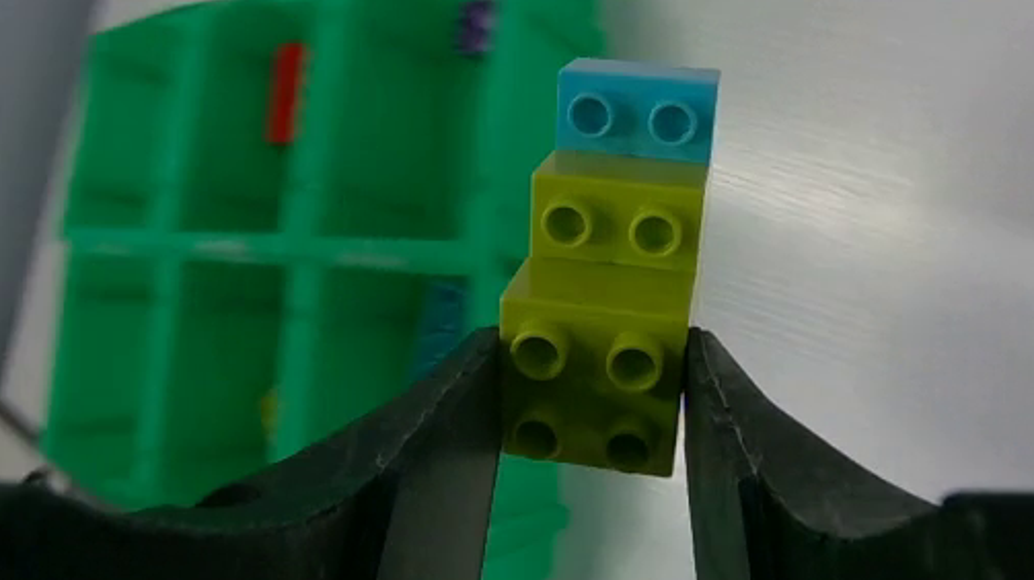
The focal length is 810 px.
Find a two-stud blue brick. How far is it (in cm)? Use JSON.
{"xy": [617, 105], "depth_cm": 15.6}
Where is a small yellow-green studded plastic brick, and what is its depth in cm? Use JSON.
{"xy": [603, 208], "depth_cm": 14.5}
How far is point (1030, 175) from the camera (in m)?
0.311
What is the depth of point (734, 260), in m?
0.370
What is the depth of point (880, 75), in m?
0.345
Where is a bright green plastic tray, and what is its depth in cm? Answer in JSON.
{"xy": [262, 249], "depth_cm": 40.8}
